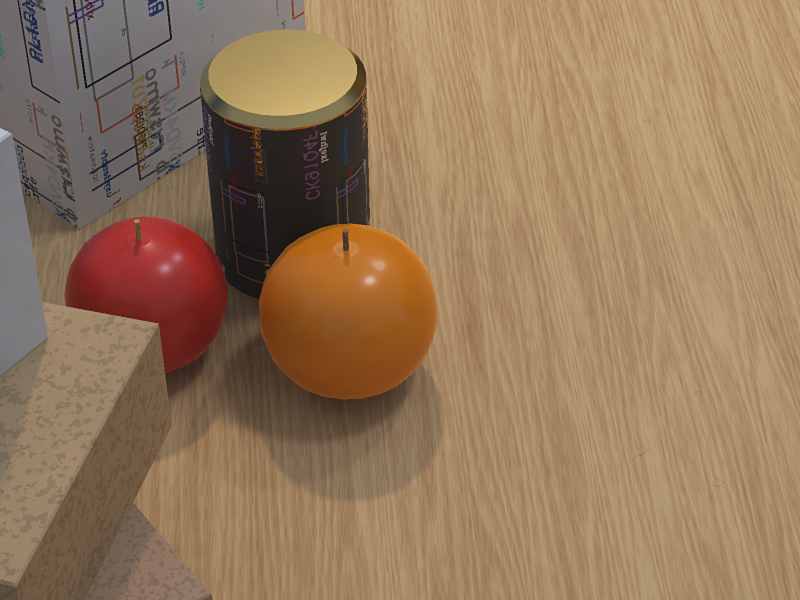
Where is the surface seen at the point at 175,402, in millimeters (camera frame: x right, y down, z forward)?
(-100, 45, 866)

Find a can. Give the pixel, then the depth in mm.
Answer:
[282,146], 846 mm

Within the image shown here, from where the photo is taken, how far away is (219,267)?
863 mm

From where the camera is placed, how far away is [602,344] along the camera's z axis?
89.2cm

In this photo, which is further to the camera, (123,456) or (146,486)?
(146,486)

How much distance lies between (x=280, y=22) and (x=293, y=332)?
0.235 m

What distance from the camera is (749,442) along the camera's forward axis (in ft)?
2.772

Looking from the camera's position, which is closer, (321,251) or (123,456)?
(123,456)

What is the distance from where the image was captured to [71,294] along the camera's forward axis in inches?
33.47

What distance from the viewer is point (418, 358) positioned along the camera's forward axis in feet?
2.766

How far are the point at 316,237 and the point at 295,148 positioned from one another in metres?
0.040

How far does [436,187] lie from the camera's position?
0.978m

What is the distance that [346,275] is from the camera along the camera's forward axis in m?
0.822

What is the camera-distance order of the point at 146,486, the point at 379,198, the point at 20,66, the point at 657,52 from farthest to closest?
the point at 657,52 → the point at 379,198 → the point at 20,66 → the point at 146,486

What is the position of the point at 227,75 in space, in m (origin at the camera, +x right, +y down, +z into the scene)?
(-0.076, -0.099, 0.863)

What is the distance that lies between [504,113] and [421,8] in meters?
0.108

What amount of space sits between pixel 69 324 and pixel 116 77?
0.224 metres

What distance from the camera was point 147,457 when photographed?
29.49 inches
